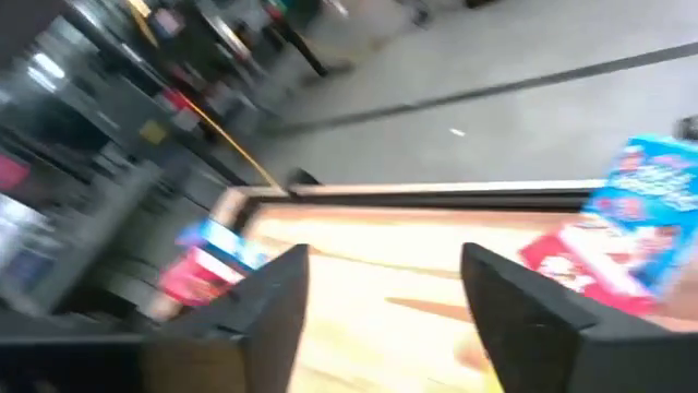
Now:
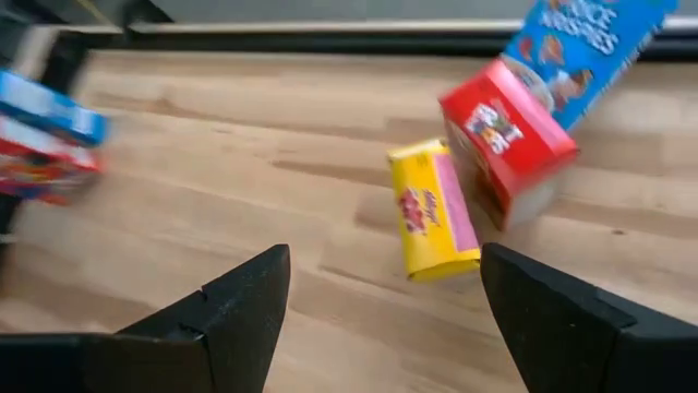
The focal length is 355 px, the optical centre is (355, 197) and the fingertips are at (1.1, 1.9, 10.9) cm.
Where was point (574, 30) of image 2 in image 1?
[643, 191]
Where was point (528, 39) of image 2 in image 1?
[604, 199]
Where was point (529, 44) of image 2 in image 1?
[606, 203]
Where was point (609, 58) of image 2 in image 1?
[686, 214]
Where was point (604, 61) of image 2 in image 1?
[684, 217]
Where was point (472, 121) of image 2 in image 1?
[545, 267]
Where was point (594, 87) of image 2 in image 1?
[685, 239]
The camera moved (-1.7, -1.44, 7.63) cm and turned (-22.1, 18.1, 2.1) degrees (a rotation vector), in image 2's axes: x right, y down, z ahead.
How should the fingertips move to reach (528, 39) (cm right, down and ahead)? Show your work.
In image 1: (604, 199)
Lens distortion: small
With the camera's turn undone = (604, 199) rotated by (22.1, -18.1, -2.1) degrees = (471, 58)
Disparity in x = 471 - 528 = -57 px
Pixels from centre = 471 - 355 = 116 px
Depth = (focal length · move right - pixels from centre · move ahead) / disparity = (355 · (-1.7) - 116 · 7.63) / (-57) = (-603.5 - 885.08) / (-57) = -1488.58 / (-57) = 26.1 cm
Right of the camera = (x - centre x) · depth / focal length = (528 - 355) · 26.1 / 355 = 12.7 cm
Down from the camera = (y - centre y) · depth / focal length = (39 - 197) · 26.1 / 355 = -11.6 cm
Offset = (right, down, depth) - fingertips = (12.7, -11.6, 26.1) - (1.1, 1.9, 10.9) = (11.6, -13.5, 15.2) cm
Between the fingers? no
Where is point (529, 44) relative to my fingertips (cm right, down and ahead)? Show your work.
In image 1: (606, 203)
Lens distortion: small
With the camera's turn undone = (606, 203) rotated by (22.1, -18.1, -2.1) degrees = (472, 62)
Disparity in x = 472 - 529 = -57 px
Pixels from centre = 472 - 355 = 117 px
Depth = (focal length · move right - pixels from centre · move ahead) / disparity = (355 · (-1.7) - 117 · 7.63) / (-57) = (-603.5 - 892.71) / (-57) = -1496.21 / (-57) = 26.2 cm
Right of the camera ≈ 13.0 cm
Down from the camera ≈ -11.5 cm
Offset = (right, down, depth) - fingertips = (13.0, -11.5, 26.2) - (1.1, 1.9, 10.9) = (11.9, -13.4, 15.3) cm
Between the fingers? no
